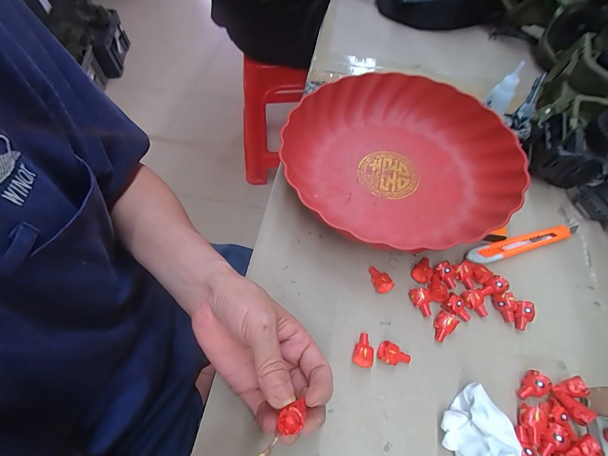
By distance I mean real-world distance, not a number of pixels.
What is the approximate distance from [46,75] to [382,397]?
338mm

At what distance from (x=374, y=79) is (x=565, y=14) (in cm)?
28.8

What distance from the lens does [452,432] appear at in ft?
0.719

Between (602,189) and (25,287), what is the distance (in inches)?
21.18

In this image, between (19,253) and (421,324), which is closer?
(19,253)

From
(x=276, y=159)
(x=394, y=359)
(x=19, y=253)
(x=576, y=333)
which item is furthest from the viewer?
(x=276, y=159)

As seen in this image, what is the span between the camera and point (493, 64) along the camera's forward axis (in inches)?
18.33

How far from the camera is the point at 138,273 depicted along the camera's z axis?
0.319 meters

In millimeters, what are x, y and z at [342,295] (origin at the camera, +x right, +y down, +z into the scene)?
(36, 64, 286)

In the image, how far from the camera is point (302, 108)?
0.353 metres

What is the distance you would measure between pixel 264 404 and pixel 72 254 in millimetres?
169

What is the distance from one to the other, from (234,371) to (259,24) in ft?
2.586

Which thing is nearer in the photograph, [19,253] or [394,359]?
[19,253]

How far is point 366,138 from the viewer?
396mm

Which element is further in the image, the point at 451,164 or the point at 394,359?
the point at 451,164

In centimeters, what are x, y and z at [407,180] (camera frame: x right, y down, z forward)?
(12.1, -5.5, 35.4)

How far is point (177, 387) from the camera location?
372 mm

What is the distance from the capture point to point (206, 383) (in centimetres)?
41.6

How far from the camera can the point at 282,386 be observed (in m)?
0.192

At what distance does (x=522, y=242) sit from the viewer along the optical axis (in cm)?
31.2

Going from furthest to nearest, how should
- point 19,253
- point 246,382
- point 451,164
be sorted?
point 451,164 → point 246,382 → point 19,253

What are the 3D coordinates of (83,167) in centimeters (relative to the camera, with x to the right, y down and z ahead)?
(-16.6, -4.6, 22.9)

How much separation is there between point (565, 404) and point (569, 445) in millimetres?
27
